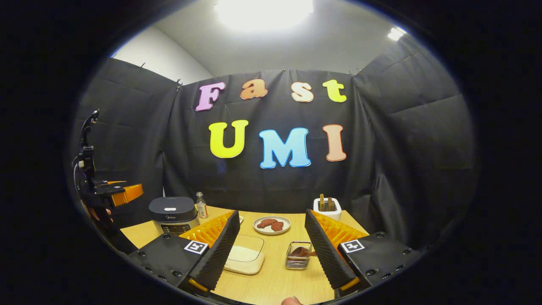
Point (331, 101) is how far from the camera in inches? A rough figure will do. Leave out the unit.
41

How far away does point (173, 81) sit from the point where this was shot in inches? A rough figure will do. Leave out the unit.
42

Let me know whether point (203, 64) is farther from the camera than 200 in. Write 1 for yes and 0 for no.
0

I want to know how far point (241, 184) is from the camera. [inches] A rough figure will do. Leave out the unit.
39

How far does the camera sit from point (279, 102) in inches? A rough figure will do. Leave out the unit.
42

